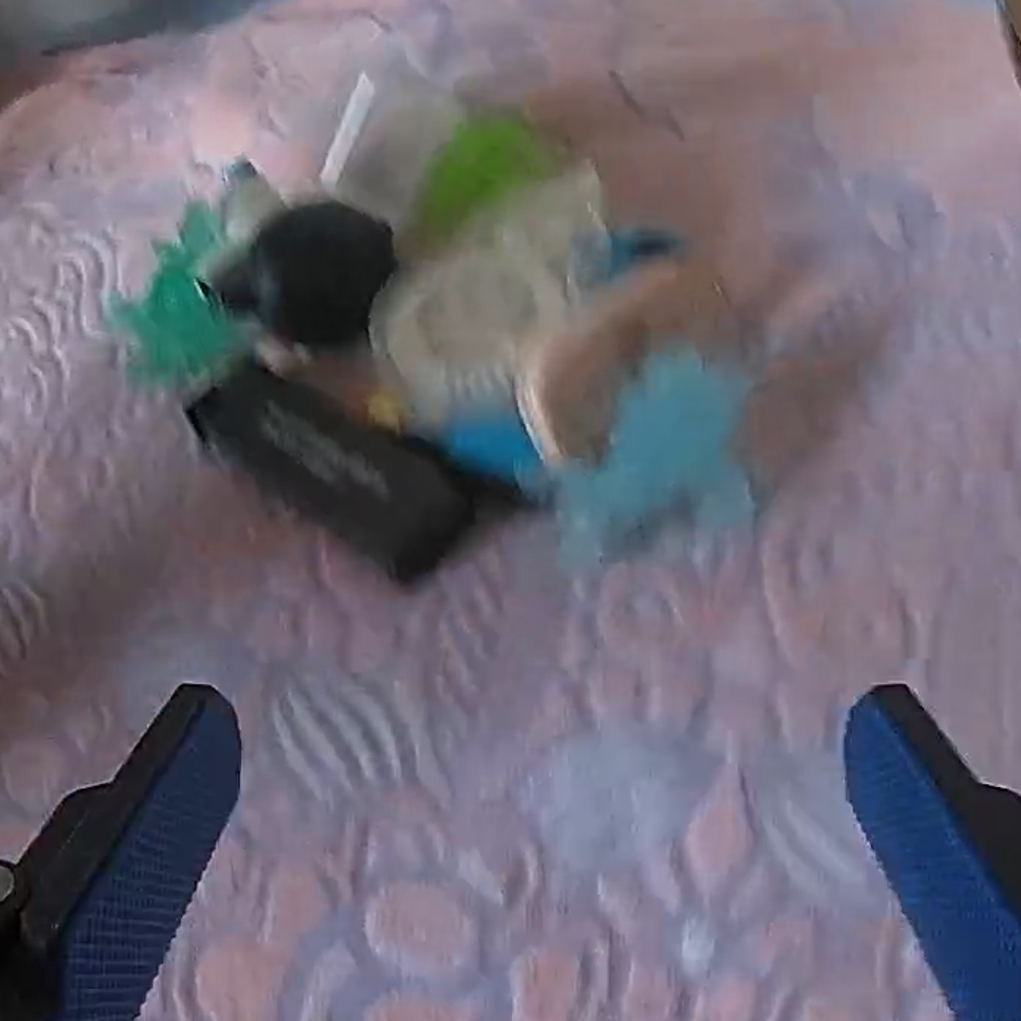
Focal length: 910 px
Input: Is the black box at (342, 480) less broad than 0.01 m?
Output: no
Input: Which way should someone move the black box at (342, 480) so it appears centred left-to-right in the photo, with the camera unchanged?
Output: right
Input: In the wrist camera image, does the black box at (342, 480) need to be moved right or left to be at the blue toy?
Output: right
